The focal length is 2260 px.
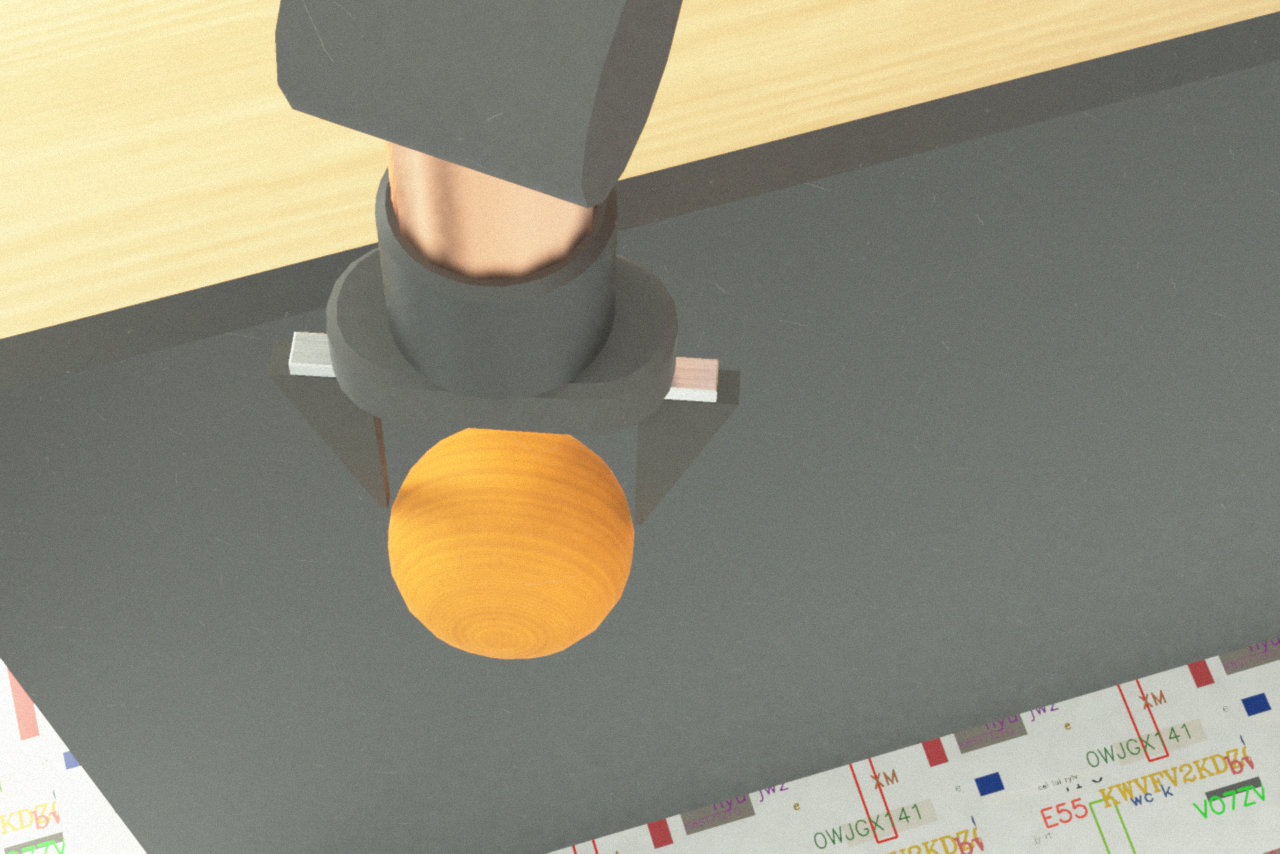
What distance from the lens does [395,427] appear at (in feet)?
2.88

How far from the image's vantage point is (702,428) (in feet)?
2.26

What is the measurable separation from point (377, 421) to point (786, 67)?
37.0 cm

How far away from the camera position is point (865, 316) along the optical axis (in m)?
0.91

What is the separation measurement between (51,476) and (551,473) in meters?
0.21

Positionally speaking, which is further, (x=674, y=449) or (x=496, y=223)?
(x=674, y=449)

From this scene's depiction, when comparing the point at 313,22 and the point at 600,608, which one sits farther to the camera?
the point at 600,608

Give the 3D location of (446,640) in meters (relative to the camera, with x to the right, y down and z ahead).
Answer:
(-0.064, 0.071, 0.747)

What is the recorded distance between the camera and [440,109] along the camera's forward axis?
0.53 m

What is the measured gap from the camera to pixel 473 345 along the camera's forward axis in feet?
2.01

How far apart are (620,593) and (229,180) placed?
33.1 centimetres

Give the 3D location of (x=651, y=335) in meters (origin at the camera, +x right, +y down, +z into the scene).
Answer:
(0.003, -0.026, 0.652)

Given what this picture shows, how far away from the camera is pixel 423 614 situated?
29.03 inches

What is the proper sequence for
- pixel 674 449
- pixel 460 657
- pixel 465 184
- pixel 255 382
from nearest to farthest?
pixel 465 184 < pixel 674 449 < pixel 255 382 < pixel 460 657

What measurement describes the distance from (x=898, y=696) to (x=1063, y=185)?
2.023 feet

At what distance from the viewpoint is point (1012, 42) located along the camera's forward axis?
1014 mm

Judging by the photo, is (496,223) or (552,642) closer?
(496,223)

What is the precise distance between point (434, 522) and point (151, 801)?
0.52 meters

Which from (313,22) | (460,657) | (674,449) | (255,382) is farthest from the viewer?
(460,657)

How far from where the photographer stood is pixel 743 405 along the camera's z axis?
37.64 inches

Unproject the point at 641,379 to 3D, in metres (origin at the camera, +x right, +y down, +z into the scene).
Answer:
(0.000, -0.014, 0.646)

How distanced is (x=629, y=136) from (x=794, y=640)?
2.372 ft

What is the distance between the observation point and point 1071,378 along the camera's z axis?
3.405 feet
